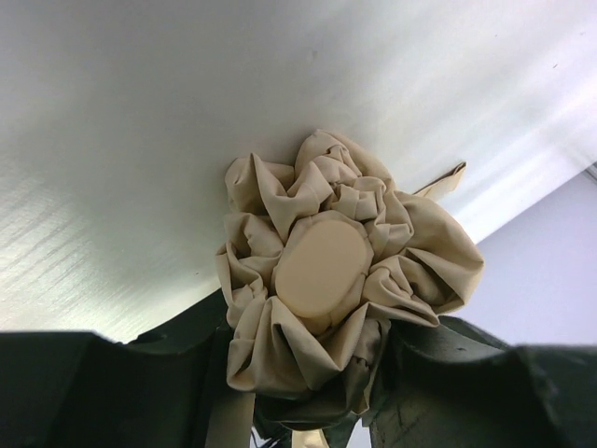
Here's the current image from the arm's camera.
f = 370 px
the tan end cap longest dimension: 2.3 cm
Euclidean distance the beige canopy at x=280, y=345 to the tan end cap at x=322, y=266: 1.9 cm
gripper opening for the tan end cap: 1.6 cm
